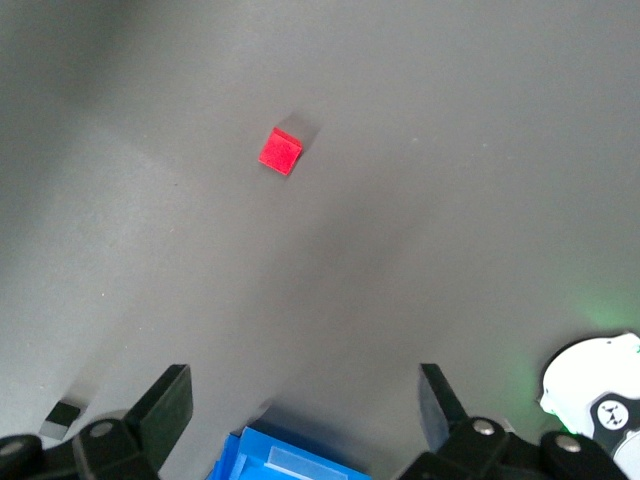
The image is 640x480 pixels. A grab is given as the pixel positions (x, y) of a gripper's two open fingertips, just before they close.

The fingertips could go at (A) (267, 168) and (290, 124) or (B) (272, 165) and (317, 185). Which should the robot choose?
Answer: A

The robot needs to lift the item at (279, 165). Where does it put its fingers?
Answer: [[257, 136], [303, 159]]

